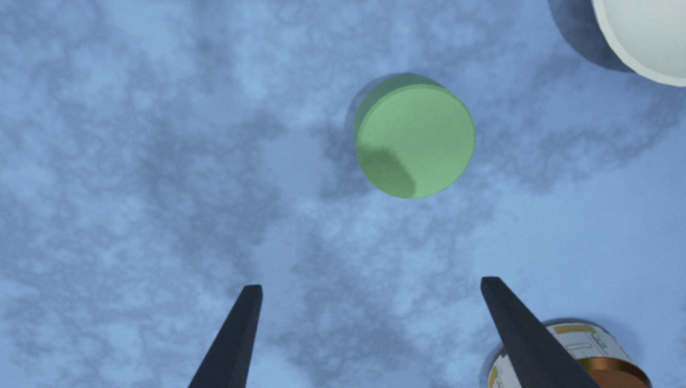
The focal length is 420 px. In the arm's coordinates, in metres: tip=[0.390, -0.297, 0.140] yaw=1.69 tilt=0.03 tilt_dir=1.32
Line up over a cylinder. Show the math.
Cylinder: at (412, 137)
Going straight down, the gripper lands at: (351, 170)
Gap right in the image ≈ 0.024 m
Gap up in the image ≈ 0.023 m
Image right, in the arm's axes = (cos(yaw), sin(yaw)) = (cos(1.69), sin(1.69)) = (-0.119, 0.993)
Image up, in the arm's axes = (-sin(yaw), cos(yaw)) = (-0.993, -0.119)
Move = gap right × image right + gap up × image up = 0.024 × (-0.119, 0.993) + 0.023 × (-0.993, -0.119) = (-0.026, 0.021) m
Goal = tip + move = (0.390, -0.297) + (-0.026, 0.021) = (0.364, -0.276) m
Length of the move = √((-0.026)² + 0.021²) = 0.033 m
Lined up to begin with (within 0.02 m)? 0.033 ≥ 0.02, so no
